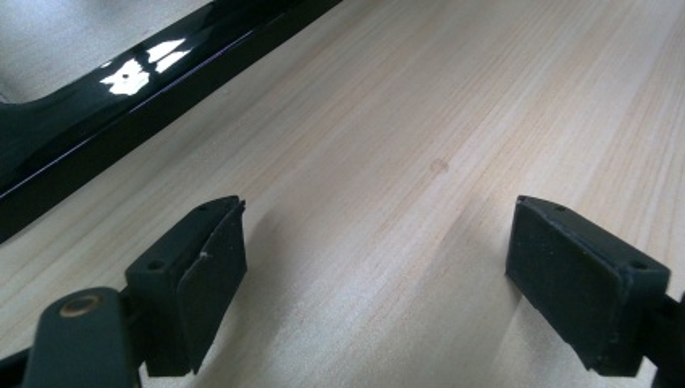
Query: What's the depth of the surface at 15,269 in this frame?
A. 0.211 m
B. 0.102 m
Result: B
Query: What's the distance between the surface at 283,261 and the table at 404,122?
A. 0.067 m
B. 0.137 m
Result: A
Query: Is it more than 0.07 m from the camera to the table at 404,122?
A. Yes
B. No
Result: A
